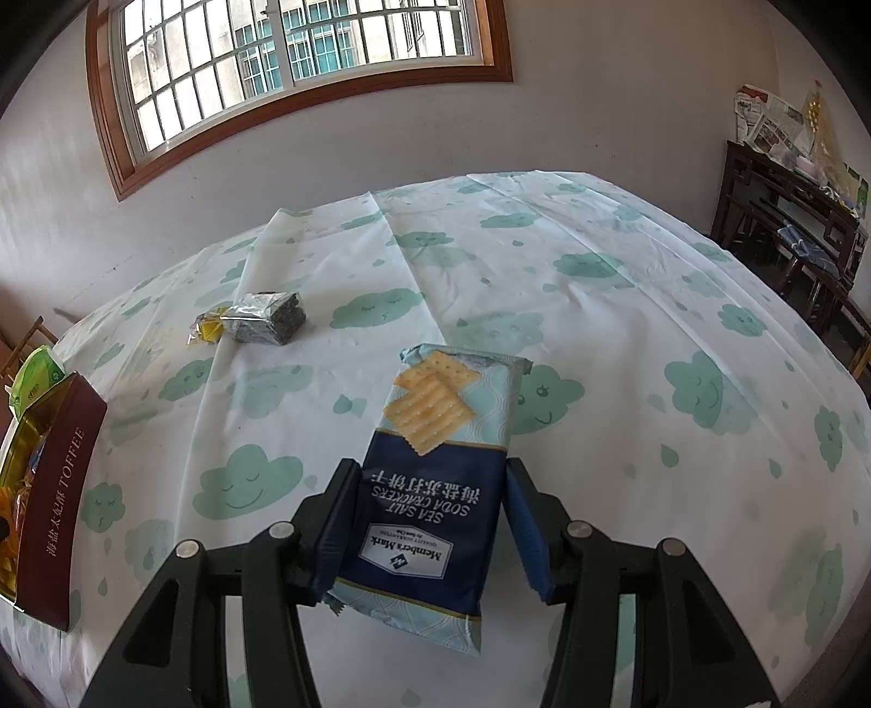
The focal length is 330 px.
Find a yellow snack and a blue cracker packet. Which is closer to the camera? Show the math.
Yellow snack: pixel (430, 414), depth ≈ 12.9 cm
Blue cracker packet: pixel (415, 563), depth ≈ 9.3 cm
Comparison: 9.3 < 12.9
Answer: blue cracker packet
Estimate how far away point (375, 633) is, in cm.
10.1
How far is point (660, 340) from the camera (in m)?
0.188
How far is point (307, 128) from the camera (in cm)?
83.2
